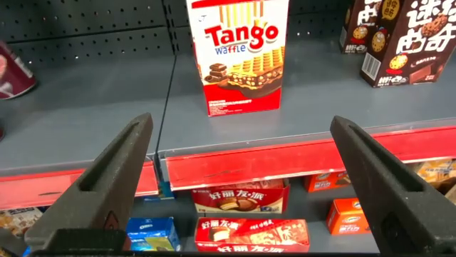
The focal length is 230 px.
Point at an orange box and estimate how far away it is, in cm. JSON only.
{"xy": [345, 220], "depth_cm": 54.1}
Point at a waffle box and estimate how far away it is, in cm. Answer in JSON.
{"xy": [239, 26], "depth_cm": 24.6}
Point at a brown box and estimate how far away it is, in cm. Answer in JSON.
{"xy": [410, 45], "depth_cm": 29.2}
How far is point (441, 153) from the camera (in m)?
0.269
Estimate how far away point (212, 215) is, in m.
0.639
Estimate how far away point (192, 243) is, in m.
0.577
